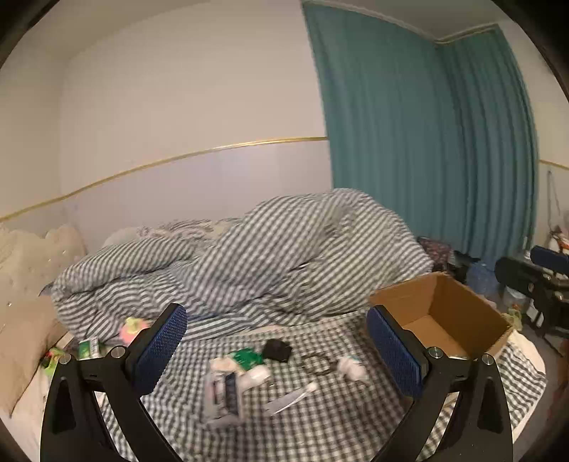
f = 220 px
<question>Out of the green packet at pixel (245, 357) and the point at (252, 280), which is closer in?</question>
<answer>green packet at pixel (245, 357)</answer>
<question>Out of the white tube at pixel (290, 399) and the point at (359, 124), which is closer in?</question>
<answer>white tube at pixel (290, 399)</answer>
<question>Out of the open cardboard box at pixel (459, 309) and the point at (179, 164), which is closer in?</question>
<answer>open cardboard box at pixel (459, 309)</answer>
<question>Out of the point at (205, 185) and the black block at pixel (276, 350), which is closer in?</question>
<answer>black block at pixel (276, 350)</answer>
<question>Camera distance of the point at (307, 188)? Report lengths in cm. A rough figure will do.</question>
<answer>138</answer>
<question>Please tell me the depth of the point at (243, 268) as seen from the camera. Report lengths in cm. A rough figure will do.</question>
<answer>54</answer>
